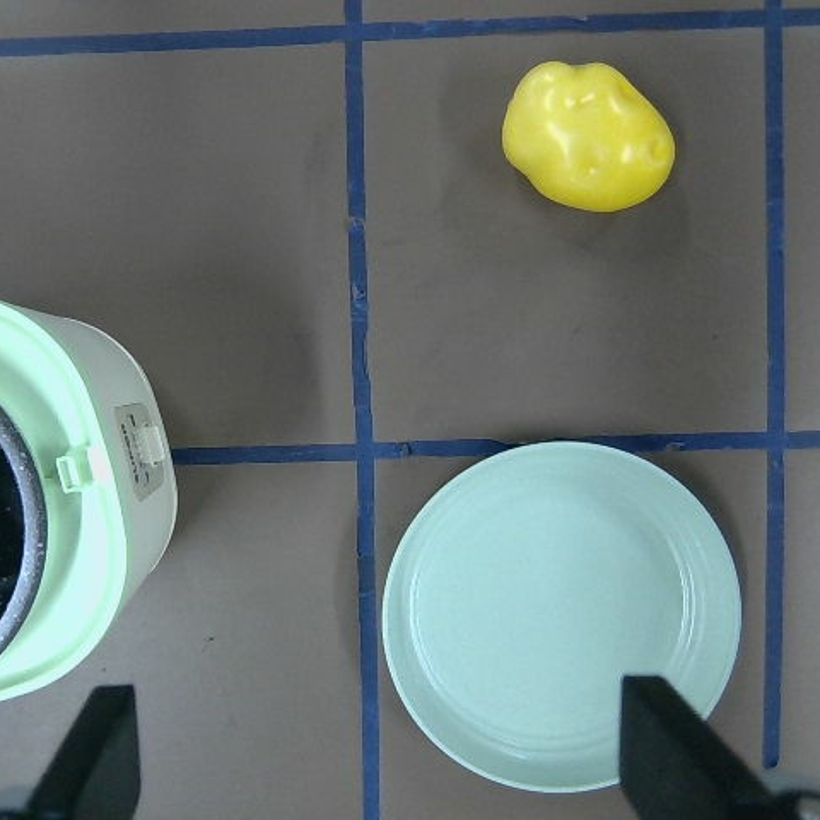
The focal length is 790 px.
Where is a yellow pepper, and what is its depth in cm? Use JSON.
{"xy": [581, 132], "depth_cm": 40.6}
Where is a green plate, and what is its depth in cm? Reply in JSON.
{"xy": [562, 571], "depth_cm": 46.2}
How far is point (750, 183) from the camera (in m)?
0.453
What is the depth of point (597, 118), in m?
0.405
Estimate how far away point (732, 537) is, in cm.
46.5
